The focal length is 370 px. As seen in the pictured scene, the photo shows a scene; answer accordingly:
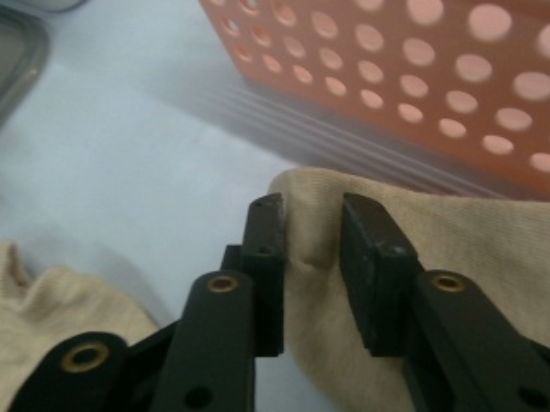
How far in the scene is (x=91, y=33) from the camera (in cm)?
22.2

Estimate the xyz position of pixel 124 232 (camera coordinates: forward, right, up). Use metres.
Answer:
(0.169, -0.068, -0.012)

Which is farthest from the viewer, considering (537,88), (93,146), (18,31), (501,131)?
(18,31)

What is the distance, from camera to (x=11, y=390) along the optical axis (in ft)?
0.482

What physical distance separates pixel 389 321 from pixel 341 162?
0.090 meters

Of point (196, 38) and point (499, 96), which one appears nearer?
point (499, 96)

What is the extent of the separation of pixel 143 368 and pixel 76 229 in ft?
0.434

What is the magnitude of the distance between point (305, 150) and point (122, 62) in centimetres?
12.1

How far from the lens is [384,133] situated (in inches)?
6.14

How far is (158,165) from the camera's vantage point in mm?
177

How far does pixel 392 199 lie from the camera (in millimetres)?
112

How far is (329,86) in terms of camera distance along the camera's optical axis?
0.145 metres

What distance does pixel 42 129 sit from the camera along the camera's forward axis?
20.4 centimetres

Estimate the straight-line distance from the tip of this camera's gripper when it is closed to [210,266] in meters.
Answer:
0.058

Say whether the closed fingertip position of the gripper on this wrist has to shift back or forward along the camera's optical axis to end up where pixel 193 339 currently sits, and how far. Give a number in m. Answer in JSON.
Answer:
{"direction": "back", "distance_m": 0.054}

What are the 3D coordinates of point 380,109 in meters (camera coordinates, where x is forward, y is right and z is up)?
(0.140, 0.040, 0.037)

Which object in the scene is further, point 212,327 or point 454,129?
point 454,129

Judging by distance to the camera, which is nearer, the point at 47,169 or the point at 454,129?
the point at 454,129

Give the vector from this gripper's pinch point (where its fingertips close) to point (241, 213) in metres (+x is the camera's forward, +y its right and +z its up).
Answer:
(0.046, -0.025, 0.005)

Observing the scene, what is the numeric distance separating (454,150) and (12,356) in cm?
19.0

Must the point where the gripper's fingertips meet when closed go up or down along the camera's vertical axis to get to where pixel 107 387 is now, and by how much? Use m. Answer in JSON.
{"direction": "down", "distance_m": 0.017}

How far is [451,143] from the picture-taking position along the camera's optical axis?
134 mm

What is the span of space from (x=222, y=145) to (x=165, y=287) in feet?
0.223

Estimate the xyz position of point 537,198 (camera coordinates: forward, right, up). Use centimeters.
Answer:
(13.3, 9.6, 0.3)

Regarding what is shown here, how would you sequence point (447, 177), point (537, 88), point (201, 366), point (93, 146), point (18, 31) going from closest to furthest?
point (201, 366), point (537, 88), point (447, 177), point (93, 146), point (18, 31)

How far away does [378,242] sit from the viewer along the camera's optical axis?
79 millimetres

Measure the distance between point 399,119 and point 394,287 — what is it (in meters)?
0.083
